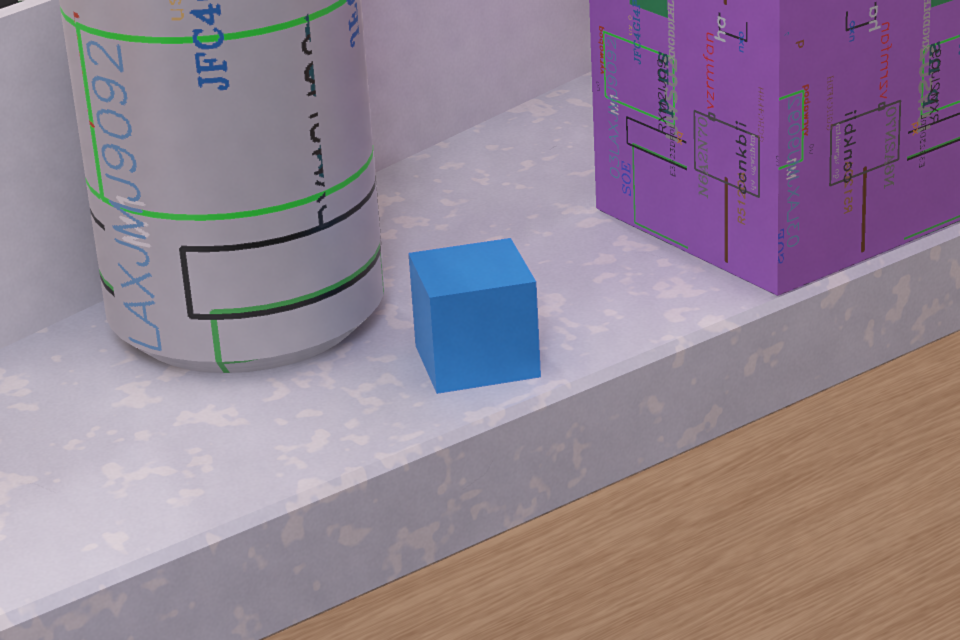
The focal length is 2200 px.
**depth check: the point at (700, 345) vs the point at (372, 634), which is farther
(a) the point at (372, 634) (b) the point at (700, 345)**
a

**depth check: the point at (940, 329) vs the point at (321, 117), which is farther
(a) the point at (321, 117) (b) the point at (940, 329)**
b

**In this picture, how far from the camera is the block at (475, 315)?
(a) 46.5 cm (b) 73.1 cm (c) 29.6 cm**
a

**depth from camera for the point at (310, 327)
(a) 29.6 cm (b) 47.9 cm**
b

